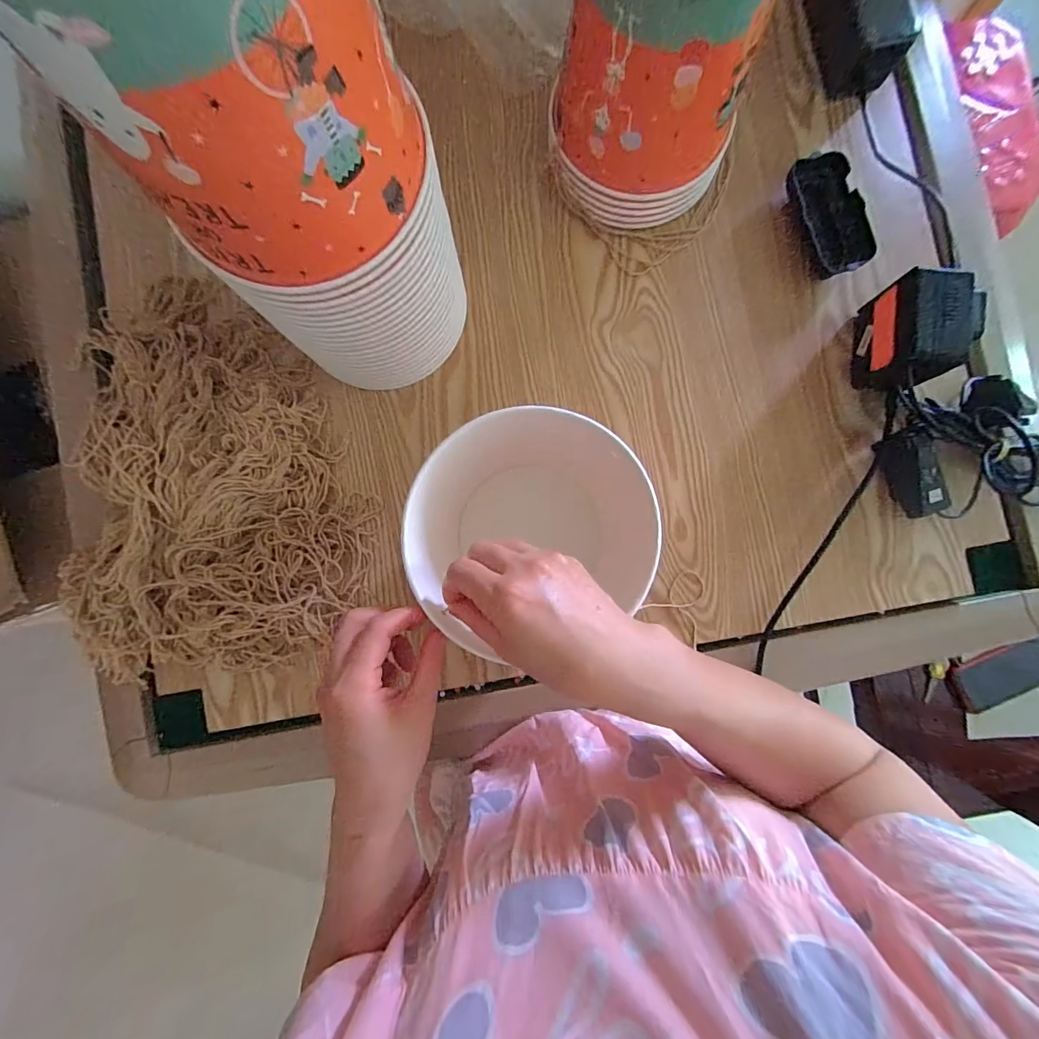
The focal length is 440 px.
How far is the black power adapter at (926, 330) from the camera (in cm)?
38.1
